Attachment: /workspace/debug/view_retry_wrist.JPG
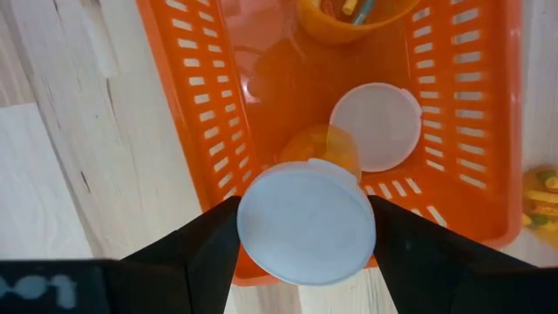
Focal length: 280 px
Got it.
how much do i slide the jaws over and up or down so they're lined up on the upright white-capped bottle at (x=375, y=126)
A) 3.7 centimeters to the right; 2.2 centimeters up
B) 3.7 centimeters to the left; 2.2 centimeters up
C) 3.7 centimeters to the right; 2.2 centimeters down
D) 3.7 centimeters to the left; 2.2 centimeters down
A) 3.7 centimeters to the right; 2.2 centimeters up
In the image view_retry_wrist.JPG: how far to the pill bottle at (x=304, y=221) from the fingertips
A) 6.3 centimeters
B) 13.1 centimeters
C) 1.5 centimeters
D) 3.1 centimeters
D) 3.1 centimeters
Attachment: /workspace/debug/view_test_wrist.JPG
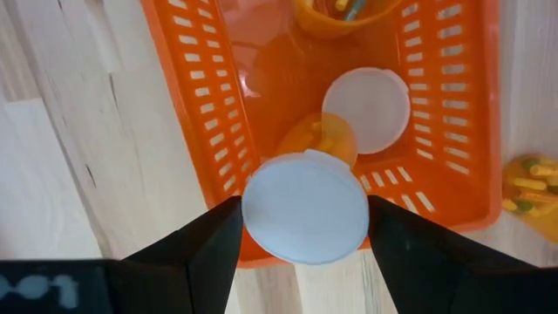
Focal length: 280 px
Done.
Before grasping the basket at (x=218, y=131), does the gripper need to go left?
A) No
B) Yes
B) Yes
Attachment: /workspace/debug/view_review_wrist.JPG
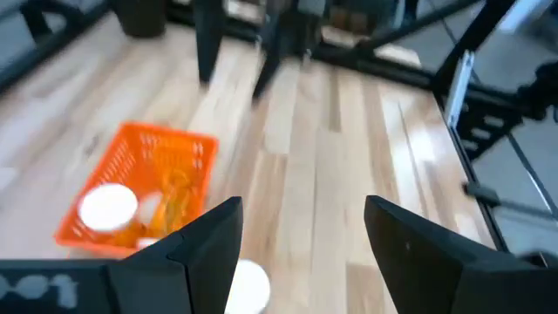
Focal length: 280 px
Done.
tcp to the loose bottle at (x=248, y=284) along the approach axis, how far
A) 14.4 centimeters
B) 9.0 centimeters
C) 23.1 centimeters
B) 9.0 centimeters
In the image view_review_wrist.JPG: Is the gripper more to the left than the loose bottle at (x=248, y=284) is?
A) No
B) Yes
A) No
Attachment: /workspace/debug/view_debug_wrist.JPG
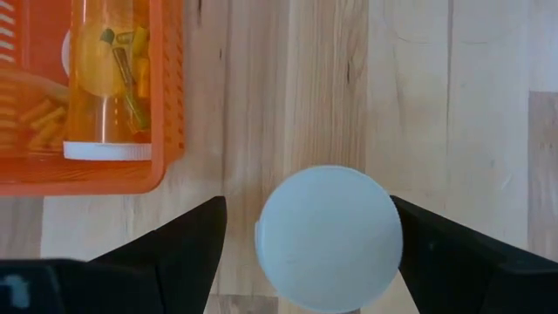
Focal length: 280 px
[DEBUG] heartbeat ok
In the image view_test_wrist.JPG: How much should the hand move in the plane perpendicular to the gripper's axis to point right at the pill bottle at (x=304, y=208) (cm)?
0.3 centimeters to the left; 1.0 centimeters up.
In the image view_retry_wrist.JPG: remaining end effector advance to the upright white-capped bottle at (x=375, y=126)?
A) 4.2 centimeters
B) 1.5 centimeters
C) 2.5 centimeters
A) 4.2 centimeters
